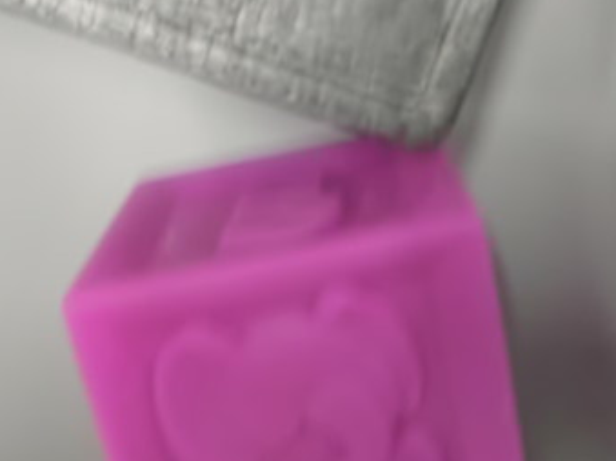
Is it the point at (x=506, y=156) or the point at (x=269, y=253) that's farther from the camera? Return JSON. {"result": "point at (x=506, y=156)"}
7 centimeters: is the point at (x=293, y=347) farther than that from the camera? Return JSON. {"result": true}
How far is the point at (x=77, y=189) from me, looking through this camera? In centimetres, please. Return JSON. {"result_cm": 17.1}
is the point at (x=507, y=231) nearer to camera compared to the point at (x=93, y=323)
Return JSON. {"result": false}
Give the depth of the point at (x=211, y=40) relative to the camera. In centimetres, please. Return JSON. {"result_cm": 13.3}
